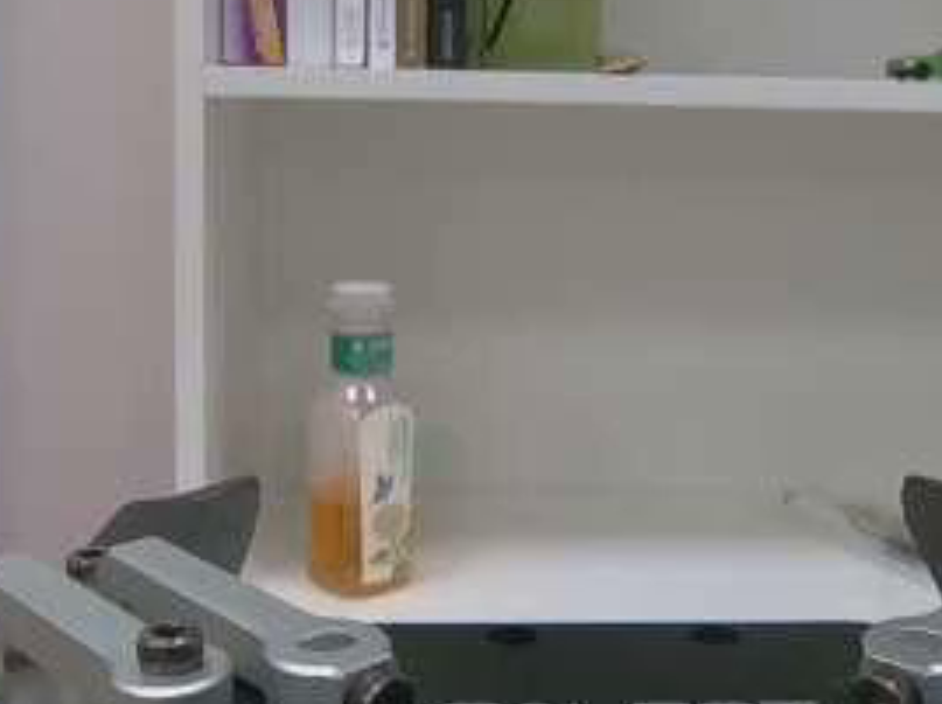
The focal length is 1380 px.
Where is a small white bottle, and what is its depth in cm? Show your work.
Location: (355, 422)
Edge pixels: (358, 281), (358, 593)
Apparent span = 593 - 281 = 312 px
True span ≈ 20.3 cm
Distance from the camera = focal length × true span / apparent span = 1380 × 20.3 / 312 = 89.8 cm
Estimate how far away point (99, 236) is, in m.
1.11
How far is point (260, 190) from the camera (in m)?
1.10
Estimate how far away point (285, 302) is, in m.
1.11
